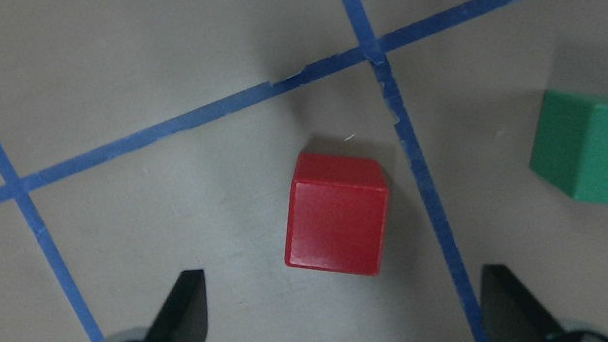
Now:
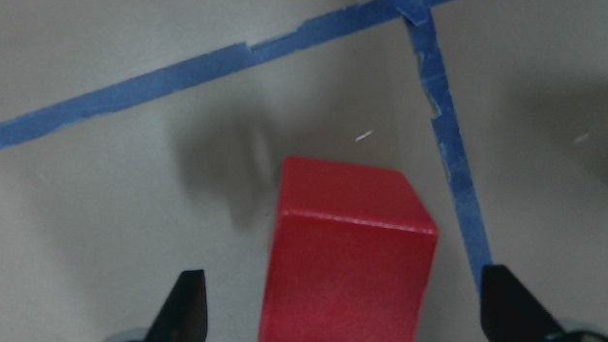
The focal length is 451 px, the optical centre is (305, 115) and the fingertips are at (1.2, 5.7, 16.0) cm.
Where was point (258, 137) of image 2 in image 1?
[281, 140]
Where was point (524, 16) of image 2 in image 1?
[448, 54]
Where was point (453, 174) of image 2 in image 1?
[413, 161]
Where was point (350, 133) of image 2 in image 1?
[341, 136]
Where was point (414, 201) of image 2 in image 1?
[377, 174]
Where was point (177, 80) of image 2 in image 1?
[228, 107]
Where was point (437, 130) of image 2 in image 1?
[398, 131]
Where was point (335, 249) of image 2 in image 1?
[327, 203]
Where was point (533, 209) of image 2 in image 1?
[472, 183]
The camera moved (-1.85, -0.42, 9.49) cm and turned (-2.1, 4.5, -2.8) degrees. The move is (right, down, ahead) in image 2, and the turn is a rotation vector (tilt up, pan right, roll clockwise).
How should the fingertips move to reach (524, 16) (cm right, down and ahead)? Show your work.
Match in image 1: (448, 54)
Lens distortion: small
With the camera's turn undone = (448, 54) rotated by (2.1, -4.5, 2.8) degrees = (414, 45)
Disparity in x = 414 − 524 = -110 px
Pixels from centre = 414 − 305 = 109 px
Depth = (focal length × move right − pixels from centre × move ahead) ÷ disparity = (451 × (-1.85) − 109 × 9.49) ÷ (-110) = (-834.35 − 1034.41) ÷ (-110) = -1868.76 ÷ (-110) = 17.0 cm
Right of the camera = (x − centre x) × depth ÷ focal length = (524 − 305) × 17.0 ÷ 451 = 8.3 cm
Down from the camera = (y − centre y) × depth ÷ focal length = (16 − 115) × 17.0 ÷ 451 = -3.7 cm
Offset = (right, down, depth) − fingertips = (8.3, -3.7, 17.0) − (1.2, 5.7, 16.0) = (7.1, -9.4, 1.0) cm
Between the fingers? no
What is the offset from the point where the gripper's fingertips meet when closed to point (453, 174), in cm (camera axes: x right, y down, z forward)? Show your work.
Match in image 1: (413, 161)
Lens distortion: small
With the camera's turn undone = (413, 161) rotated by (2.1, -4.5, 2.8) degrees = (374, 148)
Disparity in x = 374 − 453 = -79 px
Pixels from centre = 374 − 305 = 69 px
Depth = (focal length × move right − pixels from centre × move ahead) ÷ disparity = (451 × (-1.85) − 69 × 9.49) ÷ (-79) = (-834.35 − 654.81) ÷ (-79) = -1489.16 ÷ (-79) = 18.9 cm
Right of the camera = (x − centre x) × depth ÷ focal length = (453 − 305) × 18.9 ÷ 451 = 6.2 cm
Down from the camera = (y − centre y) × depth ÷ focal length = (174 − 115) × 18.9 ÷ 451 = 2.5 cm
Offset = (right, down, depth) − fingertips = (6.2, 2.5, 18.9) − (1.2, 5.7, 16.0) = (5.0, -3.2, 2.9) cm
Between the fingers? no
